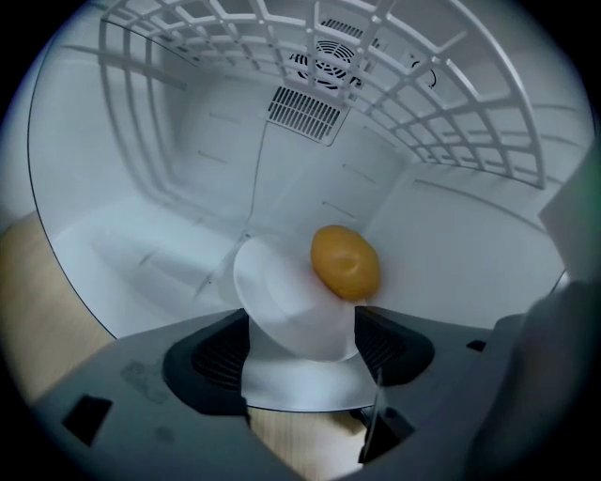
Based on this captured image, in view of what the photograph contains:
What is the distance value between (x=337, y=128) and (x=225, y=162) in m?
0.16

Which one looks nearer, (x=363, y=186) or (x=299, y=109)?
(x=299, y=109)

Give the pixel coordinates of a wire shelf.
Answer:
(423,85)

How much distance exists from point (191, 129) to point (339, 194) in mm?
235

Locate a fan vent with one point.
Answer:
(323,61)

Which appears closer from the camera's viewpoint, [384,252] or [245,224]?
[384,252]

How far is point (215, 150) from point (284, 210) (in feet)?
0.43

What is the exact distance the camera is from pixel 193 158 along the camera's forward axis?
159mm

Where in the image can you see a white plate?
(281,302)

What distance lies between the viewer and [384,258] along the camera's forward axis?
0.535 ft

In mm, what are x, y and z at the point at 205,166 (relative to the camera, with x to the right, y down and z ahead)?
(-141, -105, 167)

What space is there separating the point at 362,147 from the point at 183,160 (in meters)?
0.26

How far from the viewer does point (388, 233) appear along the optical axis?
173mm

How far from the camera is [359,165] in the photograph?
0.564 feet

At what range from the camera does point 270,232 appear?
218 millimetres

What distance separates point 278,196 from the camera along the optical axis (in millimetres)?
193

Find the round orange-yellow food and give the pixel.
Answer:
(345, 263)

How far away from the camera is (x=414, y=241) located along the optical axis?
130 mm

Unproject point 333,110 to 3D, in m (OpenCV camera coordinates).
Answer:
(0.039, -0.164, 0.140)

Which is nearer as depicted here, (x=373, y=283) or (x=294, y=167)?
(x=373, y=283)

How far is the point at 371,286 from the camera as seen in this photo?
0.13m
